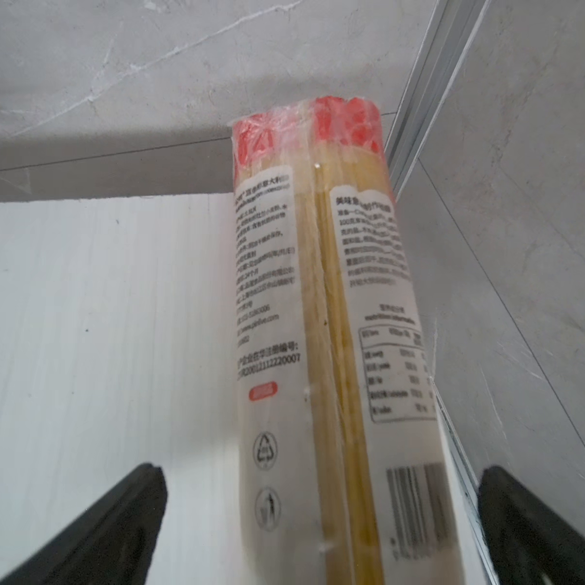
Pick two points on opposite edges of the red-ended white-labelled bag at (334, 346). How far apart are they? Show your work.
Real size ≈ 7.1 cm
Opposite edges: (236, 357), (422, 337)
Size in the image = √((422 − 236)² + (357 − 337)²) = 187 px
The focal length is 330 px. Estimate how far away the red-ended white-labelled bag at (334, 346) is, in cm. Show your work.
Depth = focal length × real size ÷ size in the image = 330 × 7.1 ÷ 187 = 12.5 cm
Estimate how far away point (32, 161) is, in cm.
32.7
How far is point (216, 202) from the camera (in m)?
0.185
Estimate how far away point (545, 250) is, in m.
0.317
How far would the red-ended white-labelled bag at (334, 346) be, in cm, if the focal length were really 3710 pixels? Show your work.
Depth = focal length × real size ÷ size in the image = 3710 × 7.1 ÷ 187 = 140.9 cm
